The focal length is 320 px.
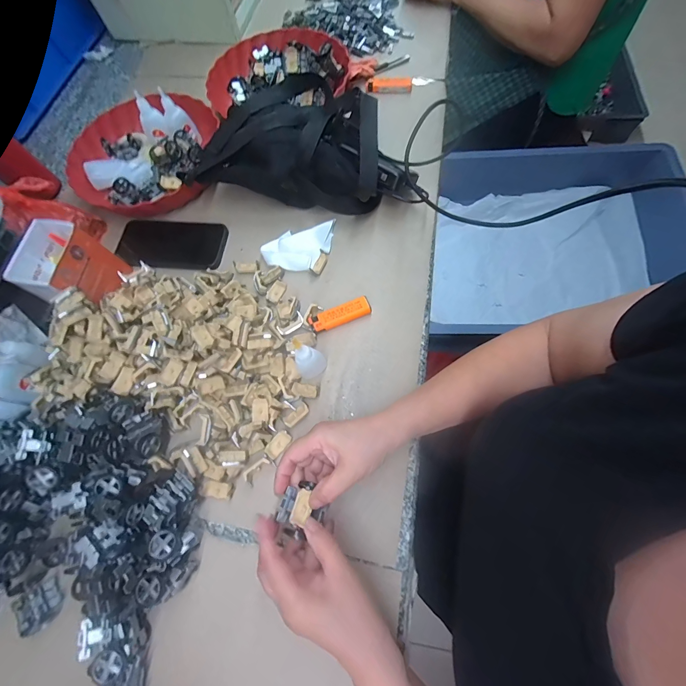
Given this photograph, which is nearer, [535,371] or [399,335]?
[535,371]

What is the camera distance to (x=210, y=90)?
1.881ft

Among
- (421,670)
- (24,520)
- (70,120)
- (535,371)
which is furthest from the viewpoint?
(70,120)

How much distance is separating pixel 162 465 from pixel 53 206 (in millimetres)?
429

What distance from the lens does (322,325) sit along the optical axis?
418 millimetres

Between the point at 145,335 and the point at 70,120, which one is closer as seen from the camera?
the point at 145,335

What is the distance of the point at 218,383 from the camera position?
39.6 cm

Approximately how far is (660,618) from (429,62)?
0.814m

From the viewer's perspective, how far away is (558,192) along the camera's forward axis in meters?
0.733

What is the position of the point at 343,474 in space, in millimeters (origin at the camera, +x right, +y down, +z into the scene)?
(0, 124, 304)

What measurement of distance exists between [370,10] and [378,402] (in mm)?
781

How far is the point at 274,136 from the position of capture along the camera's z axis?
0.438 meters

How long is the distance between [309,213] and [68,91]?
2.154 feet

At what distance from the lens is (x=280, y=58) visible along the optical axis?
546 millimetres

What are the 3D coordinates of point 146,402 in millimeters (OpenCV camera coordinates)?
(-232, 71, 383)

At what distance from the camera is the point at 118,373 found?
0.374 m

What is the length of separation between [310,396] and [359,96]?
423 millimetres

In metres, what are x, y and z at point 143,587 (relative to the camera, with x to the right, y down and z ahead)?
(-0.188, 0.230, 0.306)

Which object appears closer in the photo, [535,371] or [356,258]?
[535,371]

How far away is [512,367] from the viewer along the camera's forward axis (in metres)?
0.319

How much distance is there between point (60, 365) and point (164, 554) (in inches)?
10.45

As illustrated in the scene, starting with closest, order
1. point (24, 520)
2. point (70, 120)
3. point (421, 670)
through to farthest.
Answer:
point (24, 520), point (421, 670), point (70, 120)

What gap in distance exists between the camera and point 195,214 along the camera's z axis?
51.9cm
